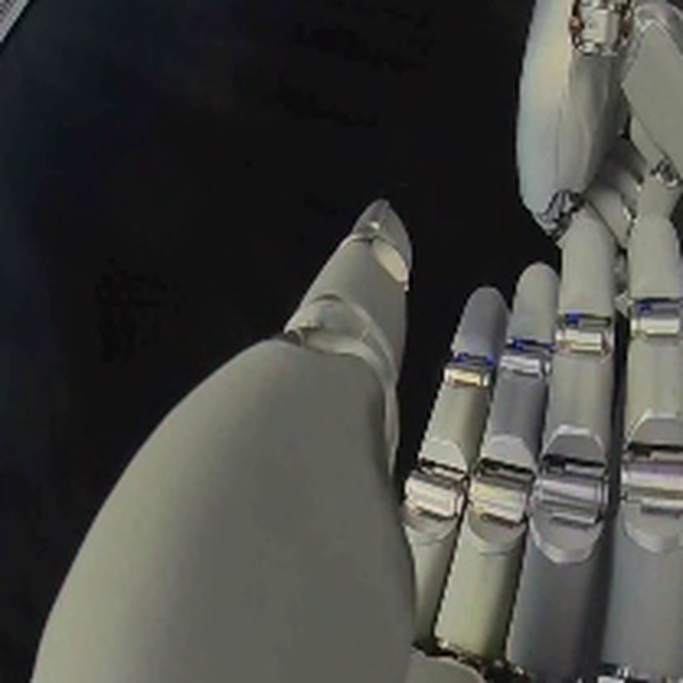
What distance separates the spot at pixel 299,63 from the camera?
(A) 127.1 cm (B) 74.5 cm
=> (B) 74.5 cm
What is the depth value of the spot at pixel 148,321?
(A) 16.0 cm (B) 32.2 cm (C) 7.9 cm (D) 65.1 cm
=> (D) 65.1 cm
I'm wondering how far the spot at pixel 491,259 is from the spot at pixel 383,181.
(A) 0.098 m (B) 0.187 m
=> (B) 0.187 m
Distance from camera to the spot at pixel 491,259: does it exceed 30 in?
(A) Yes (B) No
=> (B) No
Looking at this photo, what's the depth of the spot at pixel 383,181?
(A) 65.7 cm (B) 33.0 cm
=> (A) 65.7 cm
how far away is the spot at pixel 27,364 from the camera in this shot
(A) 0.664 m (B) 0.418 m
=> (A) 0.664 m
